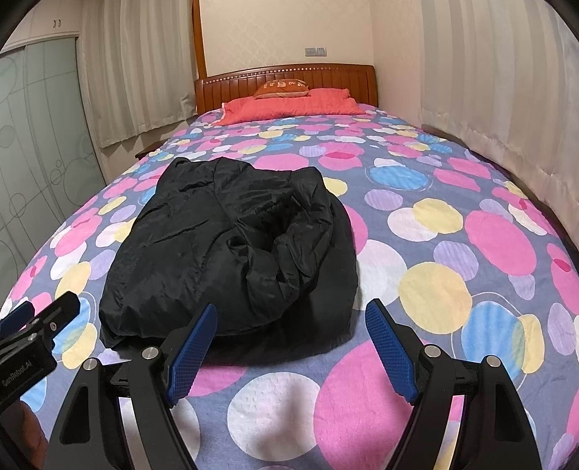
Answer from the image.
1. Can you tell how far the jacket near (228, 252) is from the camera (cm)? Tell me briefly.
Its depth is about 16.2 cm.
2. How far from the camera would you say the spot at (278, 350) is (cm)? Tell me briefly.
Depth: 19.7 cm.
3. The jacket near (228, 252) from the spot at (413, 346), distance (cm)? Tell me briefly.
~13.1 cm
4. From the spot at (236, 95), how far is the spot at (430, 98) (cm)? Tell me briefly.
That's roughly 143.5 cm.
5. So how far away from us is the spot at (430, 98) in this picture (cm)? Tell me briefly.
It's 76.6 cm away.
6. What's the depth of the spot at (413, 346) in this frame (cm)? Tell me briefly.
Estimated at 7.2 cm.
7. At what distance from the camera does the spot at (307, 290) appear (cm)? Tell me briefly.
The spot at (307, 290) sits about 20.9 cm away.
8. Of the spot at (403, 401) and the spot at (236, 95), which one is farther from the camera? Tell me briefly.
The spot at (236, 95), I'd say.
